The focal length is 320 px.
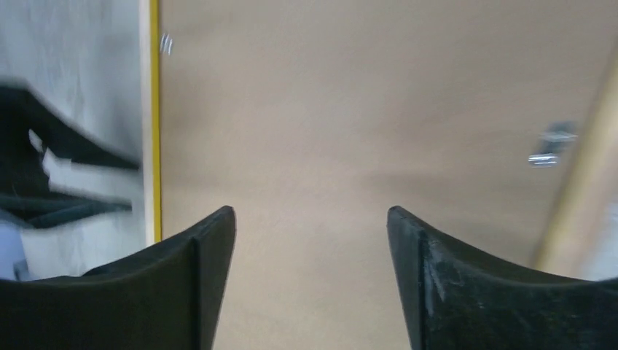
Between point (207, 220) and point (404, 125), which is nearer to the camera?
point (207, 220)

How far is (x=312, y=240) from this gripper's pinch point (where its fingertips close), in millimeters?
98

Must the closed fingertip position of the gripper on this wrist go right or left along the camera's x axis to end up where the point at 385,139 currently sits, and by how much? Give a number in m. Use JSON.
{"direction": "right", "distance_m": 0.046}

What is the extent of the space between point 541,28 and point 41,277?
0.792 m

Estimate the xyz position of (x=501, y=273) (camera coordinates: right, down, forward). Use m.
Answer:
(0.042, 0.021, 0.071)

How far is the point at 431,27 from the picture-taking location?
17.2 centimetres

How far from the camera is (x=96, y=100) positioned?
1.175 feet

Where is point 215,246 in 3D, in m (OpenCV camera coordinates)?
(-0.037, 0.024, 0.118)

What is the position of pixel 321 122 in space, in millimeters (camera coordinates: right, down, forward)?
(5, -40, 219)

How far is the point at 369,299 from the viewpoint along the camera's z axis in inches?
8.93

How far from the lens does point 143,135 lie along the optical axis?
318 mm

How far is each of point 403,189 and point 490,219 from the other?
5.1 cm

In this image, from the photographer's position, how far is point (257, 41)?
0.226m

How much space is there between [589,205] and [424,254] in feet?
0.371

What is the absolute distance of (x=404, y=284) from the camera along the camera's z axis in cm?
12.3

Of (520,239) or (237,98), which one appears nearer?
(520,239)

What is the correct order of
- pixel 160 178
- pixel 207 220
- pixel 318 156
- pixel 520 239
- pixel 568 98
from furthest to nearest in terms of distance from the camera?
1. pixel 160 178
2. pixel 318 156
3. pixel 520 239
4. pixel 568 98
5. pixel 207 220

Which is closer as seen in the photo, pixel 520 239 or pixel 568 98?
pixel 568 98

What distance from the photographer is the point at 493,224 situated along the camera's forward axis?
0.177 metres

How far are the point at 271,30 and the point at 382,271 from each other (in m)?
0.183

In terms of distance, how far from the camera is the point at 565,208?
158 millimetres

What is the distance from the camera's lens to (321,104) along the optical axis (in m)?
0.216

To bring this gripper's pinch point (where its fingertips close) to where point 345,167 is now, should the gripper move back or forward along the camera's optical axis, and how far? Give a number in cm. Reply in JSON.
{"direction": "forward", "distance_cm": 6.7}

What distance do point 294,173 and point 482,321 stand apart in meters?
0.183

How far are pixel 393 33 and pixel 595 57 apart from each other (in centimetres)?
9.6

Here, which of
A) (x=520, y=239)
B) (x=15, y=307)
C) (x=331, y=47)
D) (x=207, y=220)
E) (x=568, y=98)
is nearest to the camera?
(x=15, y=307)

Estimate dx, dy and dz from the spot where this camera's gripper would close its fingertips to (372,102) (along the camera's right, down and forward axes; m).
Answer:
(0.037, -0.064, 0.048)
